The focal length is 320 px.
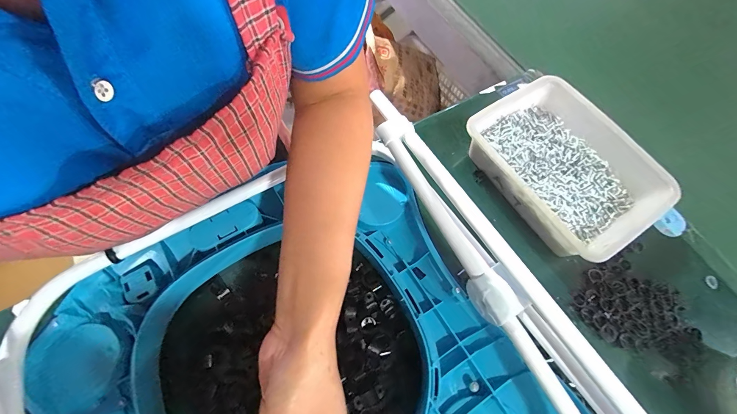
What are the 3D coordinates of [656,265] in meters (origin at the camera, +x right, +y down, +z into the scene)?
(0.393, 0.080, 0.440)

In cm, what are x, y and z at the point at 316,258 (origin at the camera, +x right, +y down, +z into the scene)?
(-3.9, 3.9, 24.2)

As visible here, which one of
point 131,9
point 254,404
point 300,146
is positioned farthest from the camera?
point 254,404

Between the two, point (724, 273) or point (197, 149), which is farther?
point (724, 273)

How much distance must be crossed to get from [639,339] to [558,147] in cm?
26.7

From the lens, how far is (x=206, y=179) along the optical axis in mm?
224

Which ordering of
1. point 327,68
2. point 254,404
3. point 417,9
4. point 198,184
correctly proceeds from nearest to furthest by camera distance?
point 198,184 → point 327,68 → point 254,404 → point 417,9

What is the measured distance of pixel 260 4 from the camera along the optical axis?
0.177 meters

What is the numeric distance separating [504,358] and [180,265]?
0.378m

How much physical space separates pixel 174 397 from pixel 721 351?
2.122 feet

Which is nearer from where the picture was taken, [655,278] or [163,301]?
[163,301]

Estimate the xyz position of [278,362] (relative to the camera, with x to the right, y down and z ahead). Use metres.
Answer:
(-0.062, 0.107, 0.222)

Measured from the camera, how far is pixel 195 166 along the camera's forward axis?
203 mm

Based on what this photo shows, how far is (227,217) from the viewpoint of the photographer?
38.5 centimetres

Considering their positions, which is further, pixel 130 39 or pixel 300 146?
pixel 300 146

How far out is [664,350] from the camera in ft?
1.303

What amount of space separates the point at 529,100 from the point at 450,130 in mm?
124

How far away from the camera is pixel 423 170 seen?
0.341 meters

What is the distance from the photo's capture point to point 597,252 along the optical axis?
36.8 centimetres

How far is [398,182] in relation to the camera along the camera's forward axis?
1.323 feet

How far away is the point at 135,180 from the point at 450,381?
34.7cm

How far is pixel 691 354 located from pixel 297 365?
48.9 cm

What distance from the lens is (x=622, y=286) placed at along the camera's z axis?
0.417 m
